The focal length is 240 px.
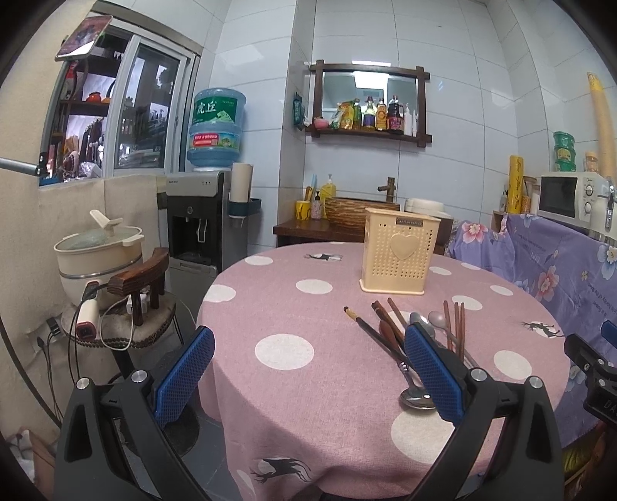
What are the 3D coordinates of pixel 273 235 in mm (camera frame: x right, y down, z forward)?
(-180, -118, 1175)

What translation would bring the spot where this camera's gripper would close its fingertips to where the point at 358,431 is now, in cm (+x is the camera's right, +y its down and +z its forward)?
(4.3, 11.3, 3.0)

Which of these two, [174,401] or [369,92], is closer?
[174,401]

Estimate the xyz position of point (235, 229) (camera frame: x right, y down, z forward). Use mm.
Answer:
(-347, -139, 1068)

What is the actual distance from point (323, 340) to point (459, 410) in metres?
0.249

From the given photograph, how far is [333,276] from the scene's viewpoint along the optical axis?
519mm

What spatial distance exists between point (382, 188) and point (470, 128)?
0.787 m

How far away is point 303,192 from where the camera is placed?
4.856 feet

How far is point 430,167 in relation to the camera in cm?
123.9

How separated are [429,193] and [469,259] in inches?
23.65

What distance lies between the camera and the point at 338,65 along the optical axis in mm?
1145

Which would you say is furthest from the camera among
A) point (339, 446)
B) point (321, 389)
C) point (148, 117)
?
point (148, 117)

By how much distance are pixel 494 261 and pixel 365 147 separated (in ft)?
3.191

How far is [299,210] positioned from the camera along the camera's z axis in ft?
4.362

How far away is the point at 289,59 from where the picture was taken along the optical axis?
901 mm

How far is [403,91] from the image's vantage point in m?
1.141

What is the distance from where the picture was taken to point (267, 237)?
118.6 cm

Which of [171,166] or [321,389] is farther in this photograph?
[171,166]

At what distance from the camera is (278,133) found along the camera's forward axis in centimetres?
102.7

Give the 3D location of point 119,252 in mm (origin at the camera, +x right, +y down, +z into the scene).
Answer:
(-451, -15, 432)

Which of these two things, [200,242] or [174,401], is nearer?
[174,401]

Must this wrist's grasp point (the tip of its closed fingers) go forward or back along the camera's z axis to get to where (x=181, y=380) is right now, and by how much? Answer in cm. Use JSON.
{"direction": "back", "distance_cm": 5.9}

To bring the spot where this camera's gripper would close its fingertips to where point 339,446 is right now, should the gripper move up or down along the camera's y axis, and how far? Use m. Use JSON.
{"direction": "down", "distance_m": 0.116}

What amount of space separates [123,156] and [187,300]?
780 millimetres

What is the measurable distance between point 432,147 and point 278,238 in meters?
1.080

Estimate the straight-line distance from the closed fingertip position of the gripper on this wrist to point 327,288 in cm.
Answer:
32.8

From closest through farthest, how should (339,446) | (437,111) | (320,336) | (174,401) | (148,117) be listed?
(174,401) < (339,446) < (320,336) < (148,117) < (437,111)
